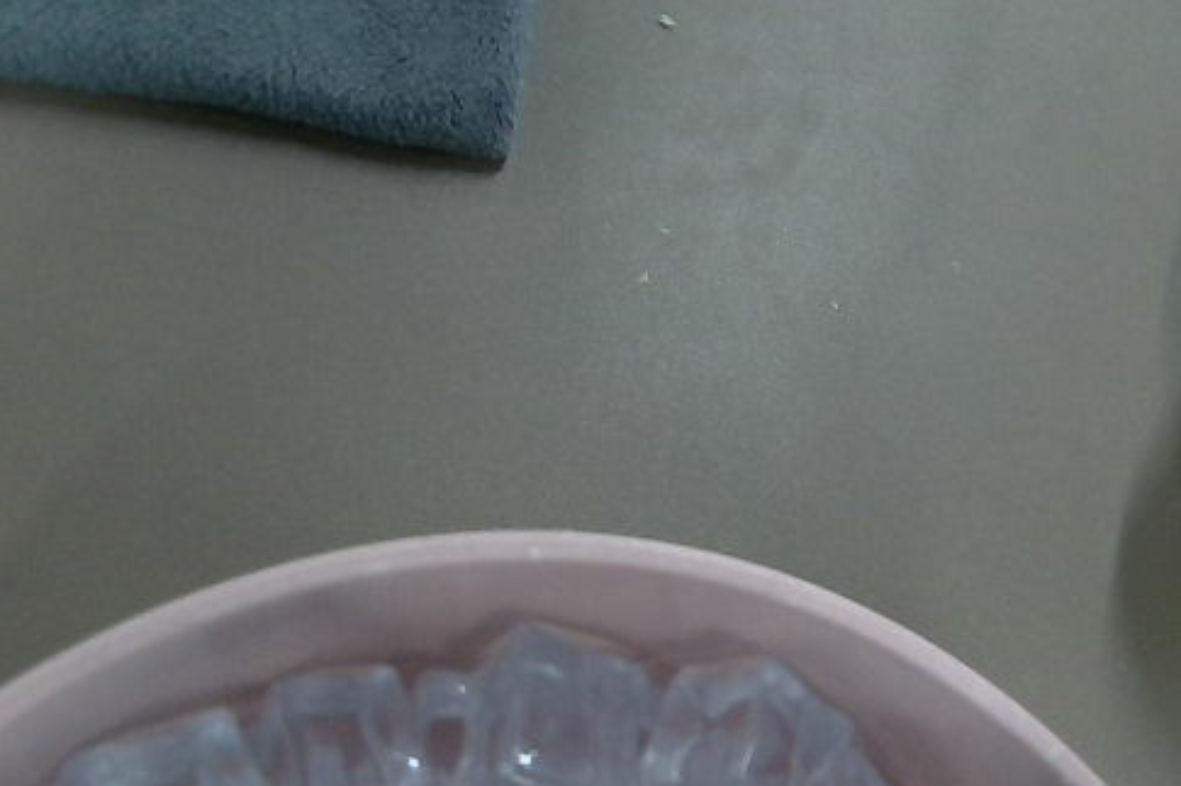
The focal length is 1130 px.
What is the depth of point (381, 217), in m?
0.248
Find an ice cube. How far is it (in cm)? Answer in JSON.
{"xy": [746, 750], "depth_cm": 16.3}
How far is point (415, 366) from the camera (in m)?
0.241
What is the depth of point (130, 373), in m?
0.227
